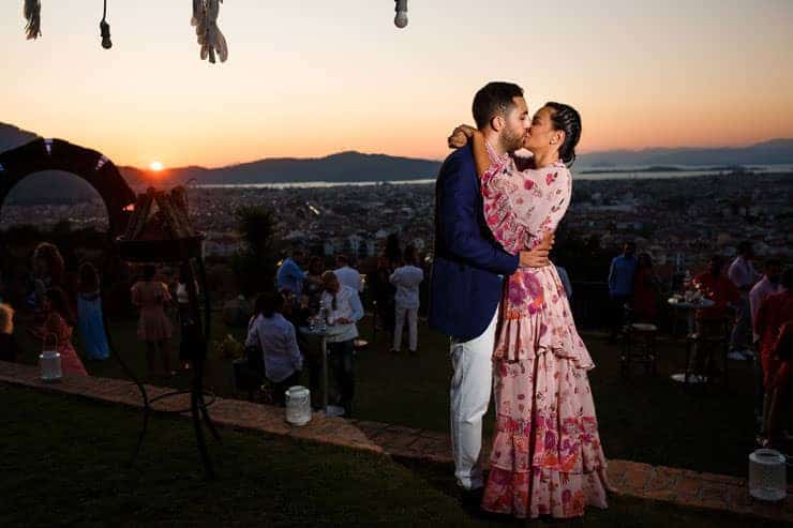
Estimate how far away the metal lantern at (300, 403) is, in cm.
465.6
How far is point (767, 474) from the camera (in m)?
3.355
